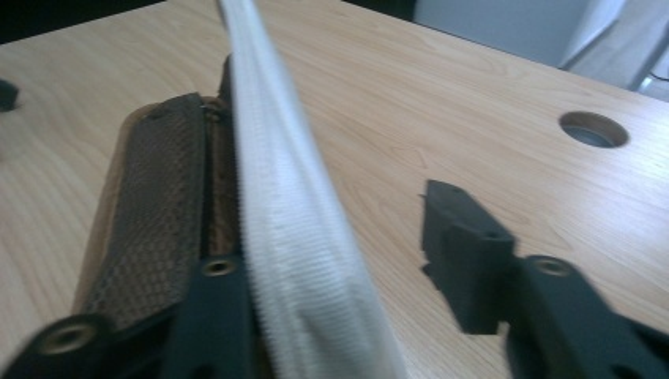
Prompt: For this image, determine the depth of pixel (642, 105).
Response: 29.7 centimetres

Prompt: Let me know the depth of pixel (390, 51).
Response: 37.6 centimetres

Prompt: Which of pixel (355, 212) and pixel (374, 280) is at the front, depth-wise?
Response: pixel (374, 280)

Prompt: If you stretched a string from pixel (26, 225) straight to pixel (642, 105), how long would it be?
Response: 47.9 centimetres

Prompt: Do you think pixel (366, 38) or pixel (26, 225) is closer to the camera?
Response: pixel (26, 225)

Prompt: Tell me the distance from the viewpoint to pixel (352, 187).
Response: 23.2 centimetres

